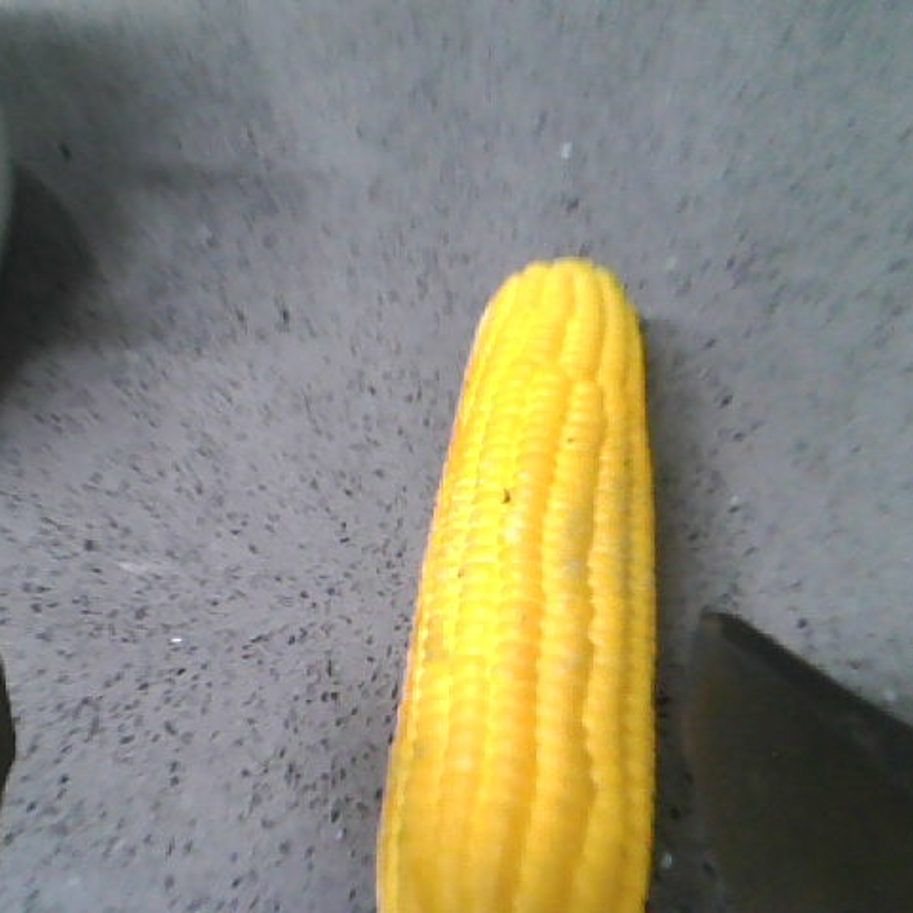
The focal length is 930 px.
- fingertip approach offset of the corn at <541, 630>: 5cm
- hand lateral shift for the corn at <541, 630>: right: 4cm
